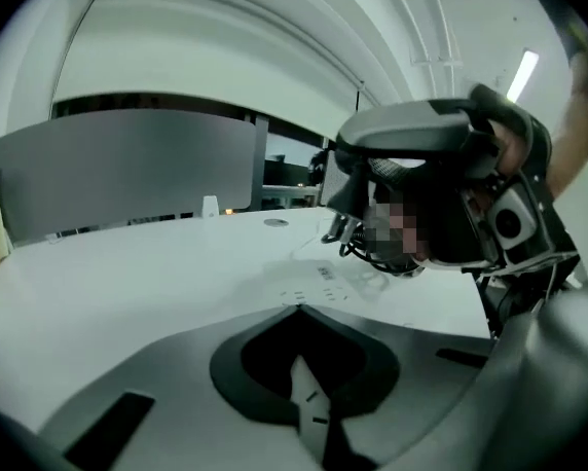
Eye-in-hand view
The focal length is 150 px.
Which one's further back, the spot at pixel x=277, y=269 or the spot at x=327, y=289?
Answer: spot at pixel x=277, y=269
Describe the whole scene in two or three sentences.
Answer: A wide-angle view looks across a white table with a grey panel standing along its far side. On the right, a hand holds a dark grey and black device, with dark cables on the table behind it. Part of a grey and black gripper fills the bottom of the view, and a bright light is on overhead at the upper right.
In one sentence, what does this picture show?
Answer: It shows a white table in an indoor room, with a person's hand holding a dark grey and black device on the right and part of a gripper in the foreground.
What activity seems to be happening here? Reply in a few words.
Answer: Handling a gripper device by a desk
